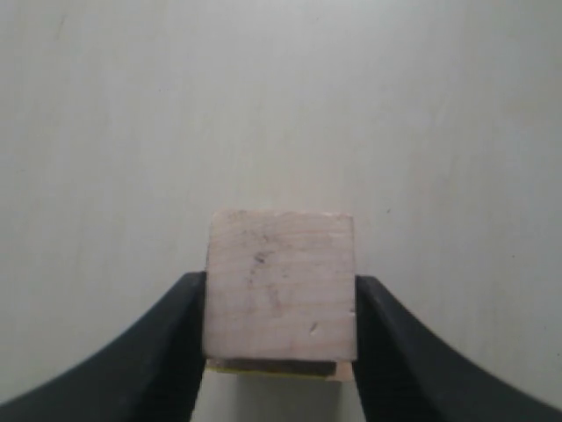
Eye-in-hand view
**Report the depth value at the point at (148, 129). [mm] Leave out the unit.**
394

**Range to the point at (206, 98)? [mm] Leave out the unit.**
400

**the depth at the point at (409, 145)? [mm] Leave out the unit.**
372

